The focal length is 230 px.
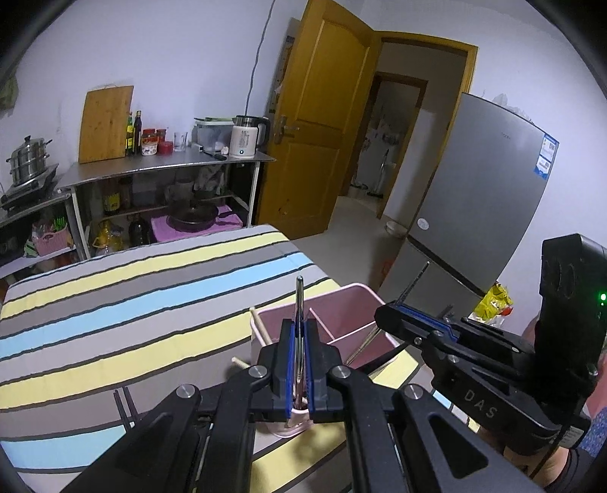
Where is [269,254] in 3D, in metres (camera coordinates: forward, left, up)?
(0.530, 0.072, 0.024)

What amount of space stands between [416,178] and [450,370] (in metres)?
2.963

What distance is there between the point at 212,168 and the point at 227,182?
0.762 ft

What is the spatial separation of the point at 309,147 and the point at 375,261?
116.2 centimetres

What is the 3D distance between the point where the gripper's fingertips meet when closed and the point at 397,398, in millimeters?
73

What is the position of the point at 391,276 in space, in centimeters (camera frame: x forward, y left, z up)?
(119.0, -49.0, -6.0)

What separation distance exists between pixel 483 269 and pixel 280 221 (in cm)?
140.5

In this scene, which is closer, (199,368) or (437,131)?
(199,368)

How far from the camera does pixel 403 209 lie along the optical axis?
108.28 inches

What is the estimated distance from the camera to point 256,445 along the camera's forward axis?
0.697 feet

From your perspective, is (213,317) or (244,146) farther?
(244,146)

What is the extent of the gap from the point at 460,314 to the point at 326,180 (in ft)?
4.688

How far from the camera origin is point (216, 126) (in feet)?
3.663

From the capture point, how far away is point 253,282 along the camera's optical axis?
442 millimetres

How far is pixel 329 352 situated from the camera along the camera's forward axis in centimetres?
9.3

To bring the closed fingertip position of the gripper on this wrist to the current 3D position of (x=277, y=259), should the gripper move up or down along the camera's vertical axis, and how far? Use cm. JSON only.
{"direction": "up", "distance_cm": 4.8}

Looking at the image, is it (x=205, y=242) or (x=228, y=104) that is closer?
(x=205, y=242)

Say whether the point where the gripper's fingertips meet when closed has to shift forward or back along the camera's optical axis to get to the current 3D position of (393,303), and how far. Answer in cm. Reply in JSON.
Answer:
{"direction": "forward", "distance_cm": 3.1}

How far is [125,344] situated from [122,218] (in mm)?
1316

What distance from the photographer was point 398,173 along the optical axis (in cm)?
264.3

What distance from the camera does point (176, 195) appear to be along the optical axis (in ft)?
4.207

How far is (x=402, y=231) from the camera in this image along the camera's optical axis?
2.659 metres

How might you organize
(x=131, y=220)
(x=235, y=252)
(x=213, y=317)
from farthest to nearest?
1. (x=131, y=220)
2. (x=235, y=252)
3. (x=213, y=317)

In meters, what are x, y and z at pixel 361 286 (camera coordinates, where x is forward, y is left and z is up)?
(0.279, -0.075, -0.026)

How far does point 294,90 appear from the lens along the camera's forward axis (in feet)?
3.720

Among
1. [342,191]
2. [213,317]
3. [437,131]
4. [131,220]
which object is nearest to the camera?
[213,317]

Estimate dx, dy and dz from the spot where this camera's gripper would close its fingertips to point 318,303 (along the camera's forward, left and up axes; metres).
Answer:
(0.124, -0.019, -0.008)
